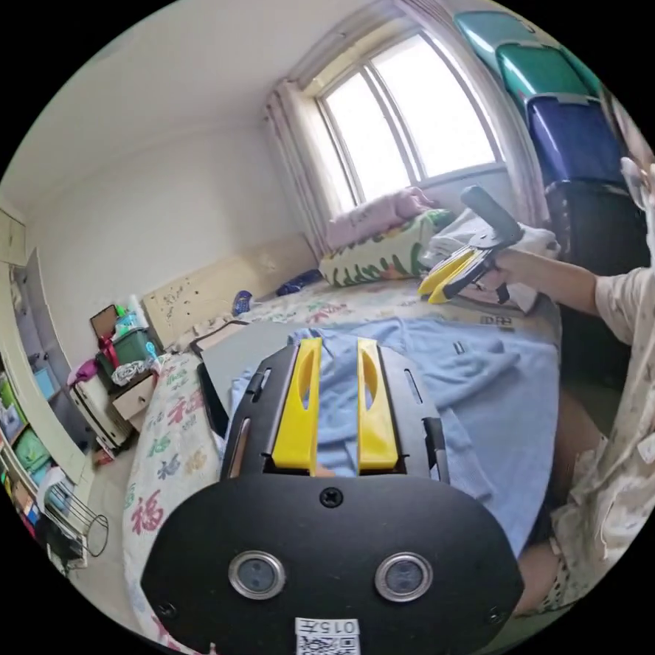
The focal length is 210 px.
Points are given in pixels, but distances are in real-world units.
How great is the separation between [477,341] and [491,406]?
188 millimetres

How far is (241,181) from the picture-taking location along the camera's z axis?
6.318 feet

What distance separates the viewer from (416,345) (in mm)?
453

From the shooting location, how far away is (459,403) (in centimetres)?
26.6

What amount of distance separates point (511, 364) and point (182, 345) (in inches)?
76.02

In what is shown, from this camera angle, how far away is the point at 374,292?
1035 millimetres

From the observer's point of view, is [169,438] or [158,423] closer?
[169,438]

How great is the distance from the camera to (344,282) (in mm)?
1432

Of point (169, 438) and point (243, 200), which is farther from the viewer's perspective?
point (243, 200)

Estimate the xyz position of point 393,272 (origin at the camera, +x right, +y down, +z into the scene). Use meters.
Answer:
(0.362, -0.305, 1.090)

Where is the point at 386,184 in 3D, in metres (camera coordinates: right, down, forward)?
(0.536, -1.356, 1.656)

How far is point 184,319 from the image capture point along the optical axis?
177.0 centimetres

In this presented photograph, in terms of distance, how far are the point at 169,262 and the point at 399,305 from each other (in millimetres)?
2169

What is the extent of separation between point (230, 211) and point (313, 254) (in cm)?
110.5

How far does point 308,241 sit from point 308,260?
0.23 meters

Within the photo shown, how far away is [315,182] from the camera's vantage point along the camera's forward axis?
5.716ft

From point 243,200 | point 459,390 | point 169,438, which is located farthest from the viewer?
point 243,200

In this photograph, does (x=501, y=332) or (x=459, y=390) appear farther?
(x=501, y=332)

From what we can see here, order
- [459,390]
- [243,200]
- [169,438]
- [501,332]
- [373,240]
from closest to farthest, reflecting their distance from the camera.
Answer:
[459,390] → [501,332] → [169,438] → [373,240] → [243,200]

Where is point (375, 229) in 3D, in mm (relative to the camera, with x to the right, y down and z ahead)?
(286, -602, 1179)

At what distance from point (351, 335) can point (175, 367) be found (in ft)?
4.04

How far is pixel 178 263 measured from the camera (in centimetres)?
174.9

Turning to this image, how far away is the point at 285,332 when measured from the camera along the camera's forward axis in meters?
0.92
